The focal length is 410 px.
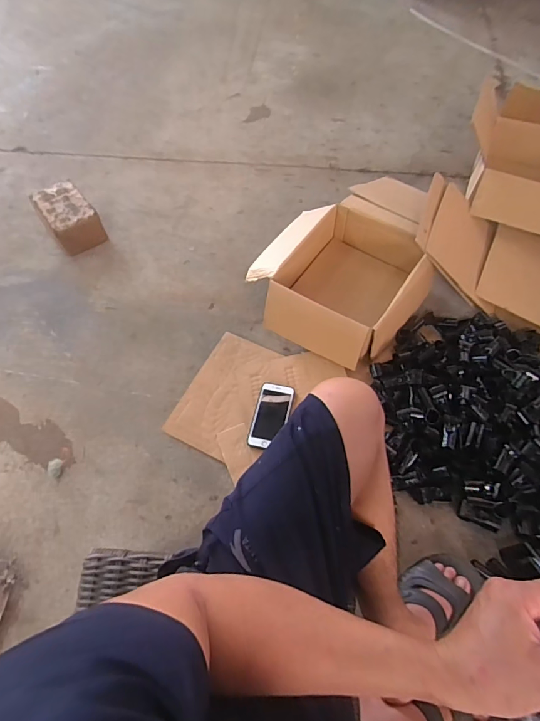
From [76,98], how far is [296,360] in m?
1.569

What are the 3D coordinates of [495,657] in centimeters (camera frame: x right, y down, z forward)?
(17.7, 23.4, 31.9)

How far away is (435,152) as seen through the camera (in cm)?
149.7

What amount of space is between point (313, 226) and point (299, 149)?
1.943 feet

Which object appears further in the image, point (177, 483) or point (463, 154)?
point (463, 154)

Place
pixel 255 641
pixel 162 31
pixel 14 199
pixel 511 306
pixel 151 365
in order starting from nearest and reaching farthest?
pixel 255 641 < pixel 151 365 < pixel 511 306 < pixel 14 199 < pixel 162 31

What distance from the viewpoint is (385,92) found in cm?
172.5

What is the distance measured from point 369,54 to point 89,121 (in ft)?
4.275

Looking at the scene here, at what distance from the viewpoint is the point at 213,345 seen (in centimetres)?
104.7

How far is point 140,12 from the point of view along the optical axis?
7.027ft

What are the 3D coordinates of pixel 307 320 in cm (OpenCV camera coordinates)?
(9.1, -9.7, 98.8)

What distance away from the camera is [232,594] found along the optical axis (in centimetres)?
35.4

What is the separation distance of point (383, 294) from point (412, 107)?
1088 mm

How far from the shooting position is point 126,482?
2.856ft

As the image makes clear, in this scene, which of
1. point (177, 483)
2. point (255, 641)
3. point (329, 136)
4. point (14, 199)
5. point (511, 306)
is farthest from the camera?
point (329, 136)

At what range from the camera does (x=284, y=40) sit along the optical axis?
6.479ft

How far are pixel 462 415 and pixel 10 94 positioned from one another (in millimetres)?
2153

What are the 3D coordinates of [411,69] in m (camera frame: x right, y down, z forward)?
(0.636, -1.310, 1.826)

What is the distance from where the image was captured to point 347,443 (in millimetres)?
549

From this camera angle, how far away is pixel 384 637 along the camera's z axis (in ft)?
1.140

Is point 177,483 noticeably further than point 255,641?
Yes

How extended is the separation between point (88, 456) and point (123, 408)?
0.419ft

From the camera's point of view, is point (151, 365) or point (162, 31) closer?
point (151, 365)
